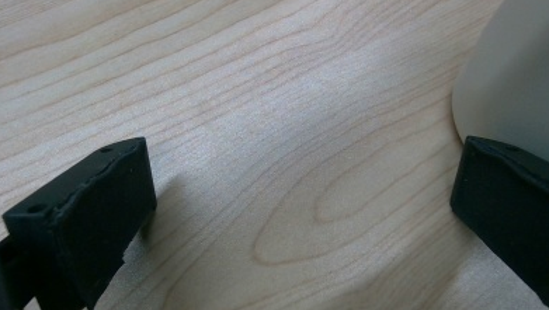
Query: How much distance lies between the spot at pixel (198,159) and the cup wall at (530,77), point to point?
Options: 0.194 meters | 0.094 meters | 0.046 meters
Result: 0.094 meters
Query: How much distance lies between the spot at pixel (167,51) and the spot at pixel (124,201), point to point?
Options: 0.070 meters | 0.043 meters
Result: 0.070 meters
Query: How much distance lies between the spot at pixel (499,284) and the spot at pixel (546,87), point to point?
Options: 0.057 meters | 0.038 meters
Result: 0.057 meters
